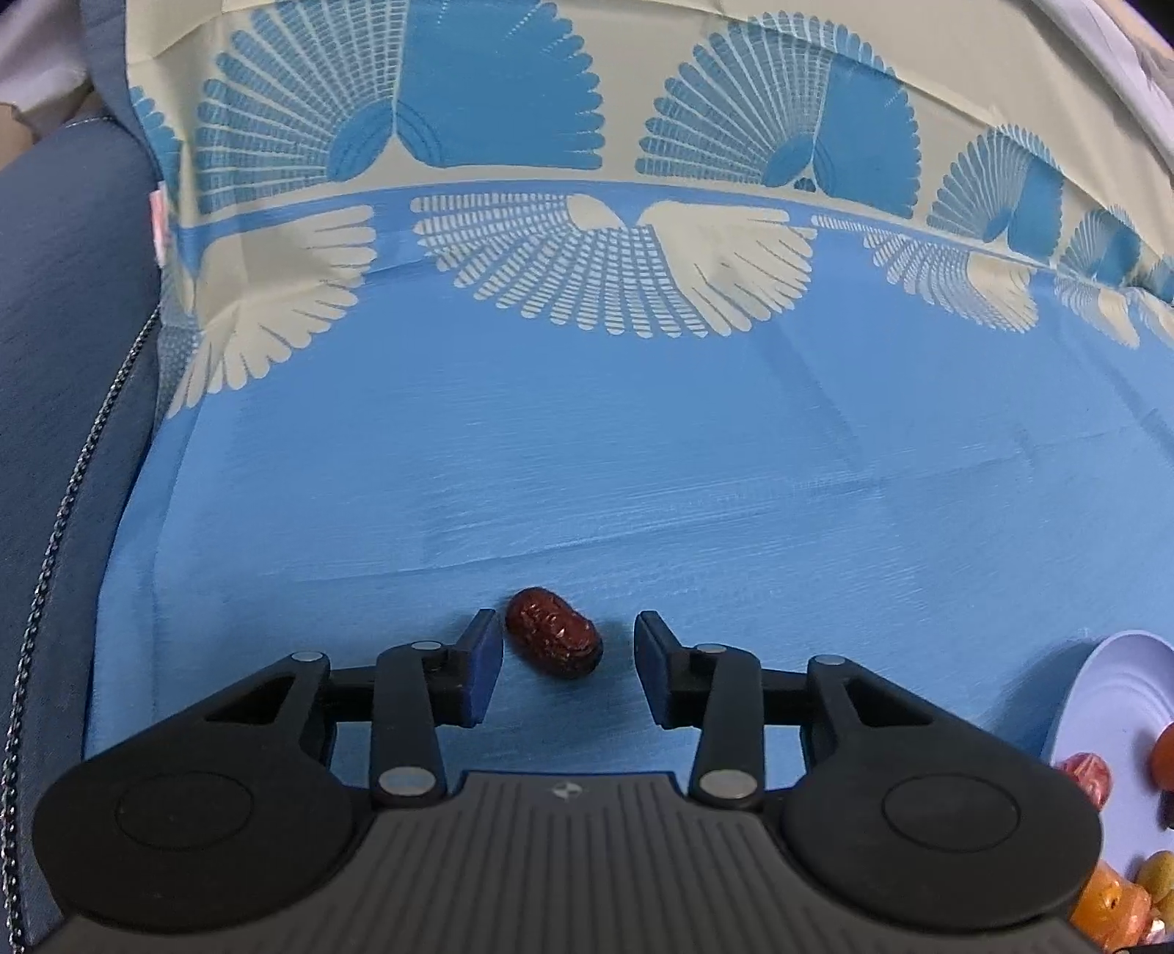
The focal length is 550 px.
What's the distance from my viewpoint to the date?
7 inches
